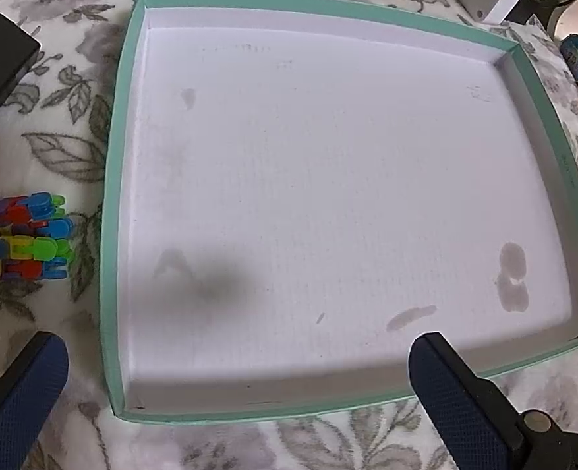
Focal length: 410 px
The range from the camera to the point at x=401, y=399 is 19 centimetres.
Looking at the point at x=163, y=441 and the point at x=198, y=40, the one further back is the point at x=198, y=40.
The distance between the lens and the point at x=449, y=227 is 22 centimetres.
The actual distance between the point at x=449, y=227 and the point at x=266, y=255 is close to 11 centimetres.
The direct distance between the point at x=163, y=441 and the point at x=198, y=40 works out to 23 centimetres.
The real-world distance between the point at x=401, y=399 and the point at x=378, y=131 is approximately 15 centimetres.
The estimated depth of the point at x=46, y=203 from the camera is 15 centimetres.
